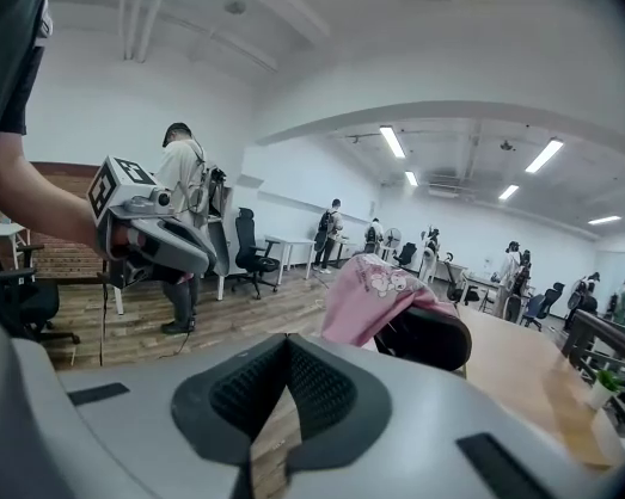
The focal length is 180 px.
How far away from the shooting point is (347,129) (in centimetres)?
317.7

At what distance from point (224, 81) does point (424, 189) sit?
5.95 meters

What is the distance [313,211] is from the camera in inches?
153.19

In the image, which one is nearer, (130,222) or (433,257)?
(130,222)

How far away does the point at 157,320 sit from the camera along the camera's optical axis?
1.29m

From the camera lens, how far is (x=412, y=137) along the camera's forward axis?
3.20 m

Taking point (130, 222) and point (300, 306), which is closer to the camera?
point (130, 222)

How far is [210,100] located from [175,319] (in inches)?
103.63

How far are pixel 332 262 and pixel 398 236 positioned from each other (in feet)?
7.98

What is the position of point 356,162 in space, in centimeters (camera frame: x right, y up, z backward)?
(126.2, 238.3, -470.0)

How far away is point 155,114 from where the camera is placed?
131.6 centimetres

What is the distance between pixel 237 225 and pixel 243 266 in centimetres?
58.8

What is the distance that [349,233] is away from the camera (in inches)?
208.48

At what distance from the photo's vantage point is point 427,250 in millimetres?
4603

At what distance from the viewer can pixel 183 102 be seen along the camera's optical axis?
148.4cm

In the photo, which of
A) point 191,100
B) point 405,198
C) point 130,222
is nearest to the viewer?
point 130,222

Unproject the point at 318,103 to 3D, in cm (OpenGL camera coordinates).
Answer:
(9.8, 148.9, -154.5)

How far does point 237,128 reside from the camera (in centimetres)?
209.2

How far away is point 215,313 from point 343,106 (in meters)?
2.43

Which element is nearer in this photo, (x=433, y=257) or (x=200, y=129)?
(x=200, y=129)

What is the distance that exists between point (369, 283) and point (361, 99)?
5.458 ft

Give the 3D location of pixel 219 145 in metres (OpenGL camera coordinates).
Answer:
(-1.207, 1.399, -1.991)

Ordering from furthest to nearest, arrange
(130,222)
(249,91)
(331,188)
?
(331,188)
(249,91)
(130,222)
